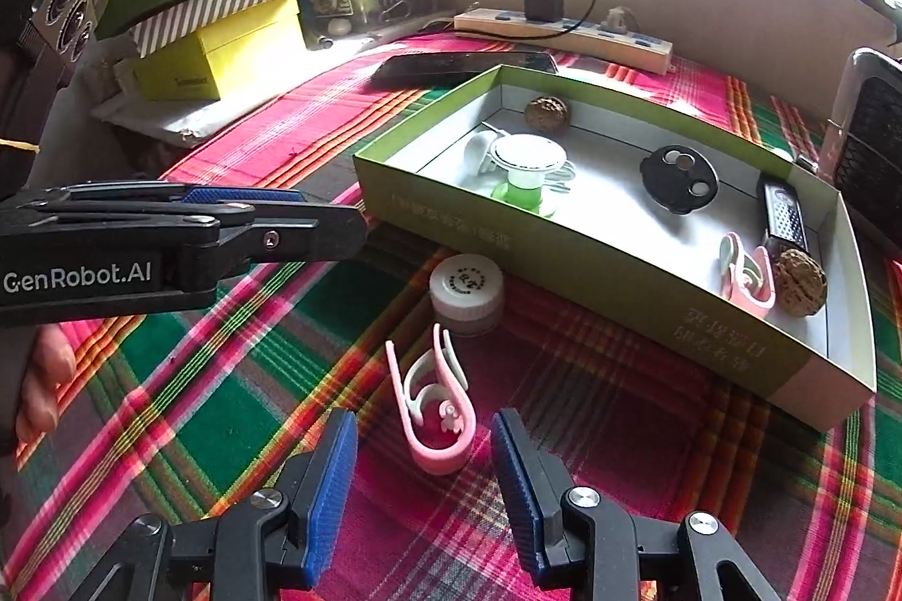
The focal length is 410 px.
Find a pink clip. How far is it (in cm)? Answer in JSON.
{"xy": [451, 391], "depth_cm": 12.7}
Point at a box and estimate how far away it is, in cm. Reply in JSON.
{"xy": [611, 251], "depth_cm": 12.7}
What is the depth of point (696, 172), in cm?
17.0
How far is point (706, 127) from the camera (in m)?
0.181
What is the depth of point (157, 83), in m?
0.442
